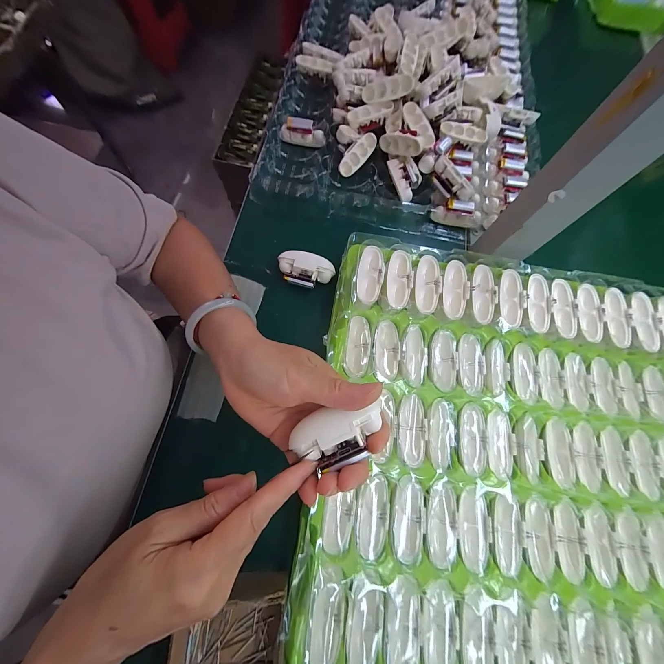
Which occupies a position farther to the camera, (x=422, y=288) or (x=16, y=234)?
(x=422, y=288)

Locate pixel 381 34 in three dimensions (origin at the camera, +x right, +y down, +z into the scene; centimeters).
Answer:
(7.4, -44.6, 41.8)

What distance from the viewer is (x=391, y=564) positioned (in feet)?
0.758

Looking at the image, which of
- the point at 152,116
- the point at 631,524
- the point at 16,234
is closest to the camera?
the point at 16,234

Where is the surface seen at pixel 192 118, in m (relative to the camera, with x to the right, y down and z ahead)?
(-0.705, -1.076, 1.407)

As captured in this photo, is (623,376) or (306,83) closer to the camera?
(623,376)

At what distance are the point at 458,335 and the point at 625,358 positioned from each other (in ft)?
0.653

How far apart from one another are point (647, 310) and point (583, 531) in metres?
0.248

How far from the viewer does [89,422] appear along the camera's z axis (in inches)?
7.48

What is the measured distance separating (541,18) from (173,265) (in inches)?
37.36

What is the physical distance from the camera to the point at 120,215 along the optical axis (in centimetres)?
23.0

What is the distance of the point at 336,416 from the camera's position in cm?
18.2

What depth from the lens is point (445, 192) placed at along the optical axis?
35.5 cm

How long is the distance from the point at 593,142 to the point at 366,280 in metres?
0.199

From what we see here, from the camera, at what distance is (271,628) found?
229 millimetres

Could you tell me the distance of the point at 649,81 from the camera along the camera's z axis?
167mm

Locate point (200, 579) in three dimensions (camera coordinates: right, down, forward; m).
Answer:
(-0.066, 0.123, 0.139)

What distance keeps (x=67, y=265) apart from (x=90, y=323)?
37mm

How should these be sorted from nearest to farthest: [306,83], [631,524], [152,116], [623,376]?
[631,524] → [623,376] → [306,83] → [152,116]

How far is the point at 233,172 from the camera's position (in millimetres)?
1082

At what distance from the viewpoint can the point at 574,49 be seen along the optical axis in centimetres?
63.6

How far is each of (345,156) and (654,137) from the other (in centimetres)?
28.6

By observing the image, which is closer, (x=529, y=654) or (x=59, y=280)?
(x=59, y=280)
